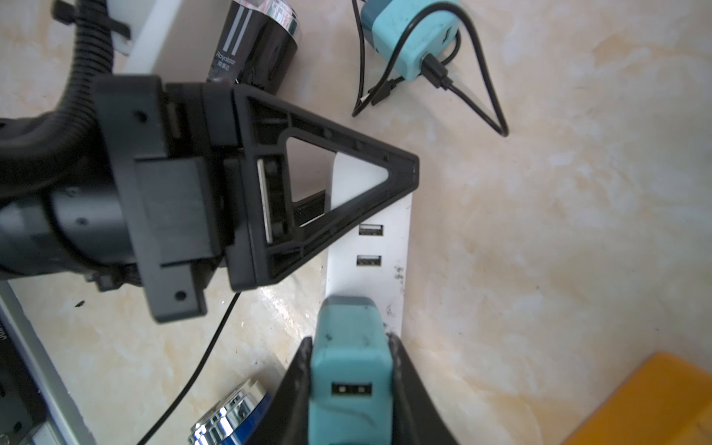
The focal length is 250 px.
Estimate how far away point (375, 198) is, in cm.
11.6
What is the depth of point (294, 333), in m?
0.174
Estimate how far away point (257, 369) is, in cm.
17.8
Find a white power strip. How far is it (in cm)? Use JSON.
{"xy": [367, 258], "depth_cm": 12.1}
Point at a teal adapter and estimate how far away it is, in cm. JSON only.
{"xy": [352, 359], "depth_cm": 7.6}
